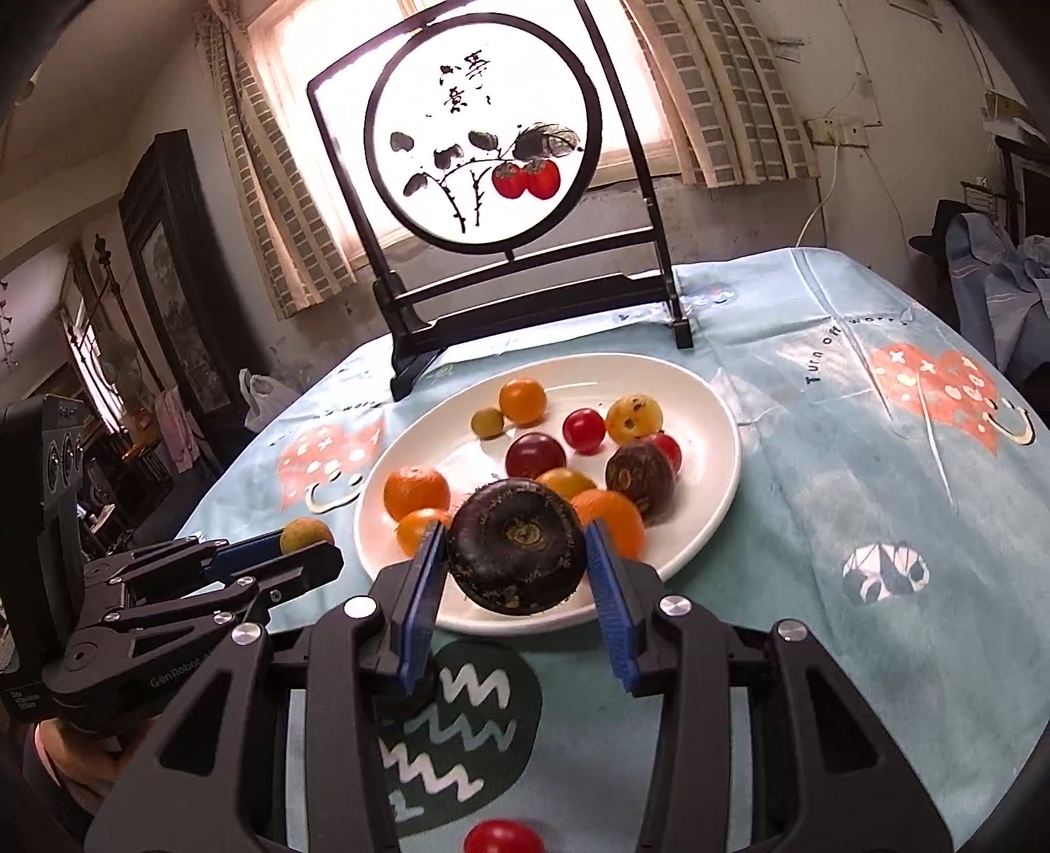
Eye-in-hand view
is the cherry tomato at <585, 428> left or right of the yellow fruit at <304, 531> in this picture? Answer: right
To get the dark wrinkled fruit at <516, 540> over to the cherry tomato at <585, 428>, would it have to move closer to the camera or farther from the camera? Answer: farther
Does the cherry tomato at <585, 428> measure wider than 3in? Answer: No.
